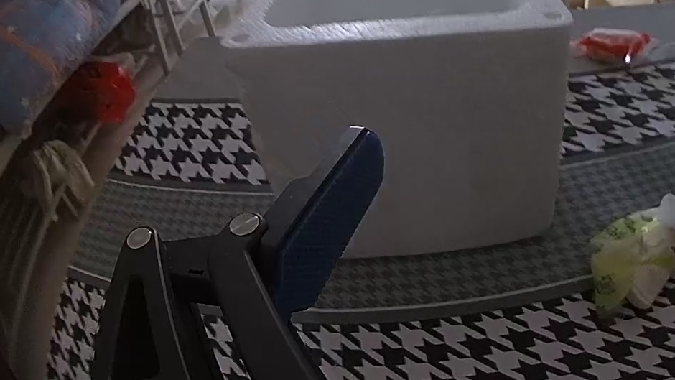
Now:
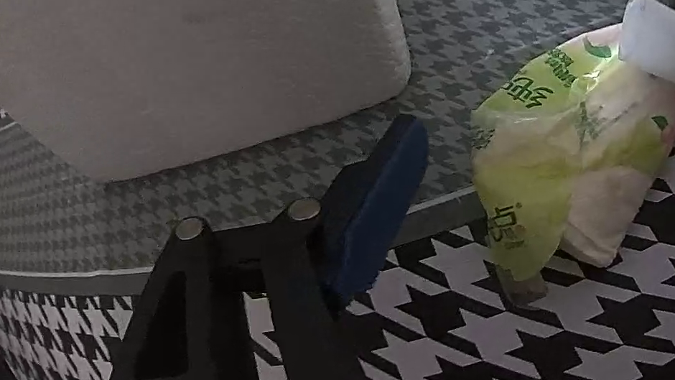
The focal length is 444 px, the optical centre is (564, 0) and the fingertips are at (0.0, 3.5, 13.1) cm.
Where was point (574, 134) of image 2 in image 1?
[637, 249]
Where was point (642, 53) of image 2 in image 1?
[668, 220]
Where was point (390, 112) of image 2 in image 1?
[537, 242]
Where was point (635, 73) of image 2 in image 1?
[663, 227]
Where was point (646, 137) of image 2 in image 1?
[667, 255]
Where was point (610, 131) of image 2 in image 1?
[651, 250]
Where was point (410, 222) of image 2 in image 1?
[551, 290]
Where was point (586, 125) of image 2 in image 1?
[642, 246]
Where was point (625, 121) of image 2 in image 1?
[658, 247]
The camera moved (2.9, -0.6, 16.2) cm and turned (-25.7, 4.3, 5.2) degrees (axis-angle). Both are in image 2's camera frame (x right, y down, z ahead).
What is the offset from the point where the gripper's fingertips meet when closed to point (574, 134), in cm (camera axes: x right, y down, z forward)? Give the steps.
In image 1: (637, 249)
Lens distortion: too large to triangulate
Estimated depth ≈ 10.8 cm
Right of the camera = (x − centre x) × depth ÷ focal length = (574 − 564) × 10.8 ÷ 444 = 0.2 cm
Down from the camera = (y − centre y) × depth ÷ focal length = (134 − 0) × 10.8 ÷ 444 = 3.3 cm
From the fingertips = (right, down, depth) − fingertips = (0.2, 3.3, 10.8) − (0.0, 3.5, 13.1) = (0.2, -0.2, -2.3) cm
Between the fingers? yes
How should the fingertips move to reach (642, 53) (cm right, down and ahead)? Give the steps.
In image 1: (668, 220)
Lens distortion: too large to triangulate
Estimated depth ≈ 12.4 cm
Right of the camera = (x − centre x) × depth ÷ focal length = (642 − 564) × 12.4 ÷ 444 = 2.2 cm
Down from the camera = (y − centre y) × depth ÷ focal length = (53 − 0) × 12.4 ÷ 444 = 1.5 cm
From the fingertips = (right, down, depth) − fingertips = (2.2, 1.5, 12.4) − (0.0, 3.5, 13.1) = (2.2, -2.0, -0.7) cm
Between the fingers? no
